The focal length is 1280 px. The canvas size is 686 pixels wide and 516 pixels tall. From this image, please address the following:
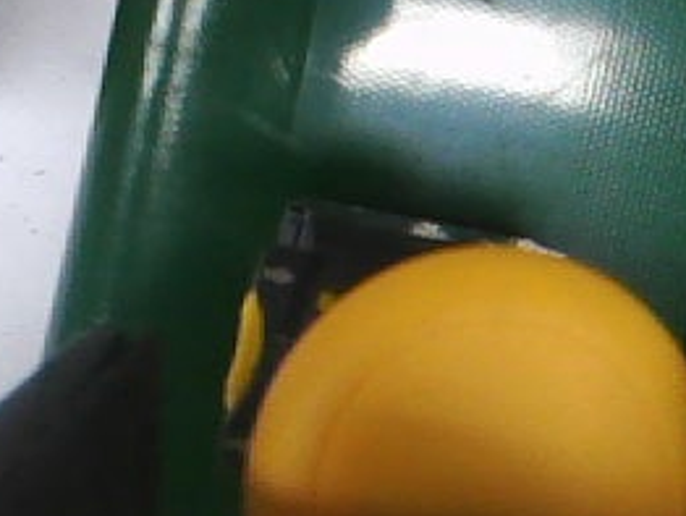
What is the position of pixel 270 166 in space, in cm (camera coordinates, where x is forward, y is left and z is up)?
(17.4, 1.0, 1.2)

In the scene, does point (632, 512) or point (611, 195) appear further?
point (611, 195)

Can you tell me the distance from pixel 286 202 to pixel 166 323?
0.023 meters

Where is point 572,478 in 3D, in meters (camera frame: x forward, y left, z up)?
(0.108, -0.019, -0.018)

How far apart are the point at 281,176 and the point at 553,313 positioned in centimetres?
7.2

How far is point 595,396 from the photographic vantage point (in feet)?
0.356

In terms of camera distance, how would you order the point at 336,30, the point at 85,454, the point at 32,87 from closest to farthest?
the point at 85,454 < the point at 336,30 < the point at 32,87

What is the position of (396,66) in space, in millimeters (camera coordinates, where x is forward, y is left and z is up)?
(173, -7, 26)

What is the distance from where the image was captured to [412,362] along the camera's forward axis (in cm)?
10.8

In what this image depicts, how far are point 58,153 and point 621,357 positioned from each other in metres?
0.155

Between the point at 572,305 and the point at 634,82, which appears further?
the point at 634,82

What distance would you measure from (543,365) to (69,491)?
0.127 feet

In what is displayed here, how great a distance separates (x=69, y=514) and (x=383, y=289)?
0.101ft

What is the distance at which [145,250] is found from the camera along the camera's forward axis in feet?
0.575

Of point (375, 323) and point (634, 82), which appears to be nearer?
point (375, 323)

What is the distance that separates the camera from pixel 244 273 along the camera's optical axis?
176 millimetres

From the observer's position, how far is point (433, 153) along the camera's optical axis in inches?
6.88

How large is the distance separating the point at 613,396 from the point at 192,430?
8.4cm

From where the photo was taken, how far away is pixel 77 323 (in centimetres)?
17.9

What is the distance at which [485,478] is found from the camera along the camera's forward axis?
0.108 meters

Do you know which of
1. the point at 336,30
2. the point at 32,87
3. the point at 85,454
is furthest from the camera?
the point at 32,87

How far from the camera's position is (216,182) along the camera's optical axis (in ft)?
0.571

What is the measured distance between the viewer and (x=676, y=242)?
0.586ft
